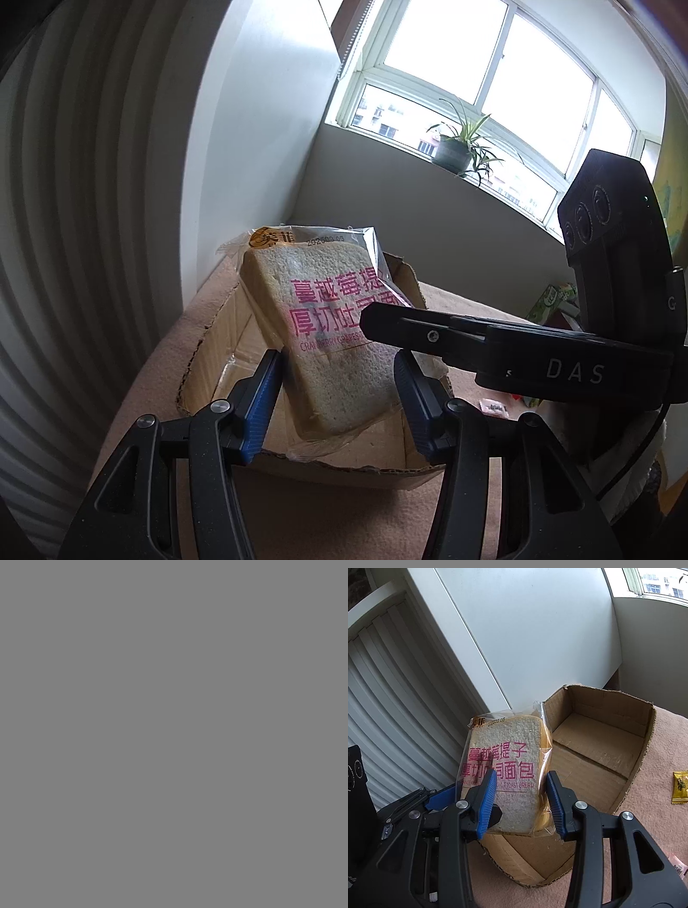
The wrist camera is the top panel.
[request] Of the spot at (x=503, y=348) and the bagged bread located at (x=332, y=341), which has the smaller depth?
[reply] spot at (x=503, y=348)
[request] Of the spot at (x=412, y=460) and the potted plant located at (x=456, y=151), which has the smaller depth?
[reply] spot at (x=412, y=460)
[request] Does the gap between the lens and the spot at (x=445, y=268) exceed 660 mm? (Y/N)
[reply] Y
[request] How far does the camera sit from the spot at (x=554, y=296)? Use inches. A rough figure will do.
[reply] 34
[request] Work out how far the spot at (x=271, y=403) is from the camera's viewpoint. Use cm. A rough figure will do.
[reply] 9
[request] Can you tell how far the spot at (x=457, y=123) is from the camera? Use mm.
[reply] 1232
